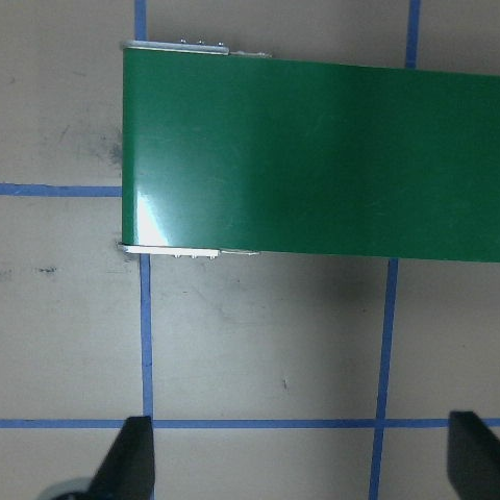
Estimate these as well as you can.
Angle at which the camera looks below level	79°
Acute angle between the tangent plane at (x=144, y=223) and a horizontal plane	2°
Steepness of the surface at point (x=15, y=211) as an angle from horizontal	0°
